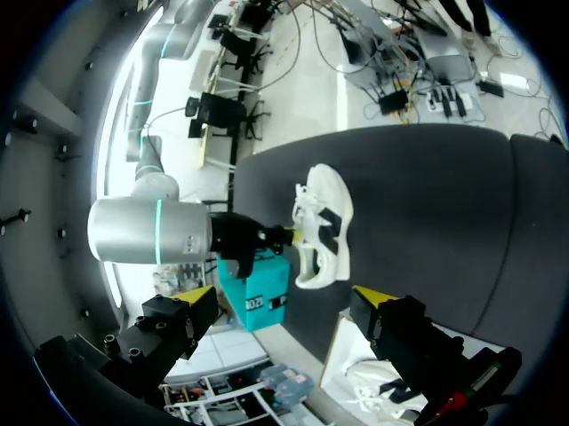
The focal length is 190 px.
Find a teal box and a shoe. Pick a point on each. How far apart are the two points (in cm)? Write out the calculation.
Teal box: pixel (258, 297), depth ≈ 57.8 cm
Shoe: pixel (323, 210), depth ≈ 40.4 cm
Gap in the image plane ≈ 32.8 cm
Depth gap = 57.8 - 40.4 = 17.4 cm
Straight-line distance = sqrt(gap in the image plane^2 + depth gap^2) = sqrt(32.8^2 + 17.4^2) = 37.1 cm
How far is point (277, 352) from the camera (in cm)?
230.5
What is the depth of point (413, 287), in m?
0.281
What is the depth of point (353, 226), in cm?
40.9
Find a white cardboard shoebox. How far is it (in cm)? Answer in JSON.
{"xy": [350, 348], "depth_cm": 38.1}
